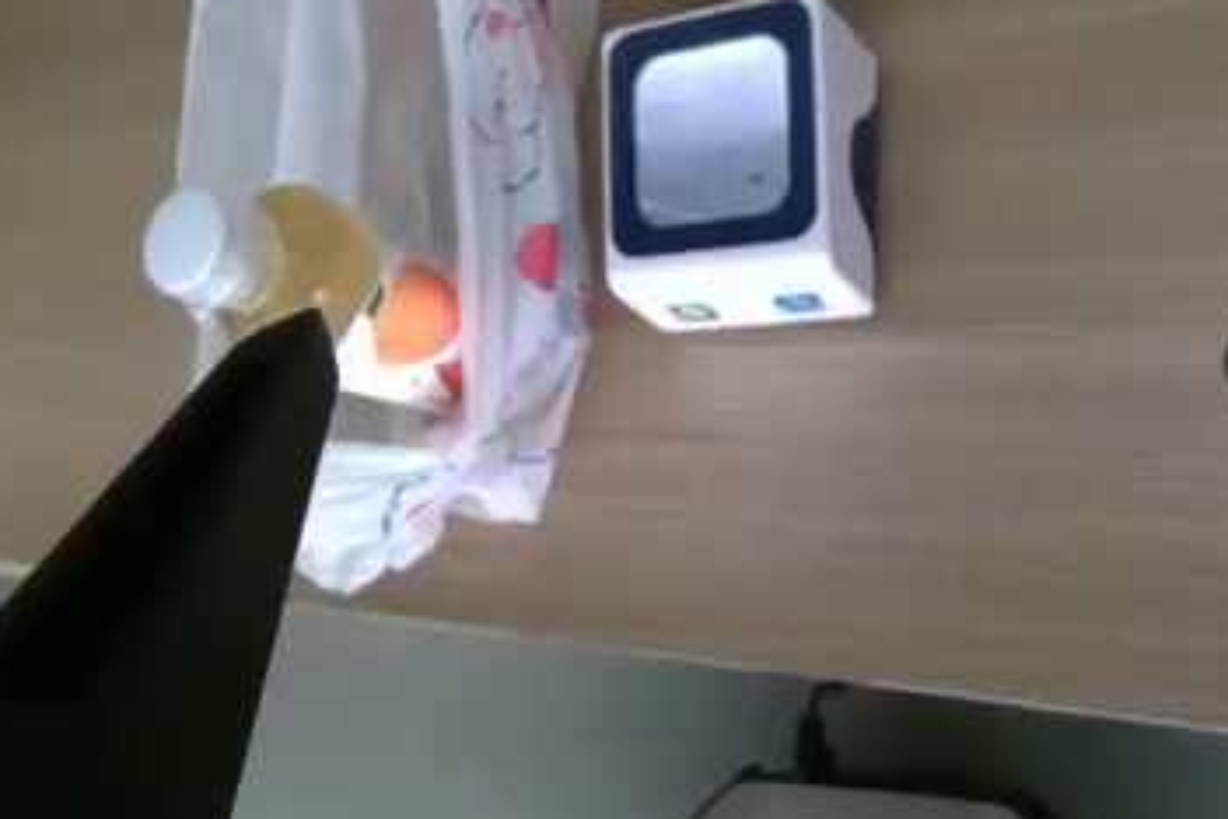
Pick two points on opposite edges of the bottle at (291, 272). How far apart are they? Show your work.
Real size: about 12.0 cm
Opposite edges: (155, 210), (458, 348)
Apparent size = sqrt((458 - 155)^2 + (348 - 210)^2) = 333 px
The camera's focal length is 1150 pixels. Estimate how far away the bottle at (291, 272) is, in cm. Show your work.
Depth = focal length * real size / apparent size = 1150 * 12.0 / 333 = 41.4 cm
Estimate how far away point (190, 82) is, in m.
0.556
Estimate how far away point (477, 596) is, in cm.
49.8
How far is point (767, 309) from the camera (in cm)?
44.2
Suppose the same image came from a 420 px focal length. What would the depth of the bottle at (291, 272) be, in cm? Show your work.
Depth = focal length * real size / apparent size = 420 * 12.0 / 333 = 15.1 cm
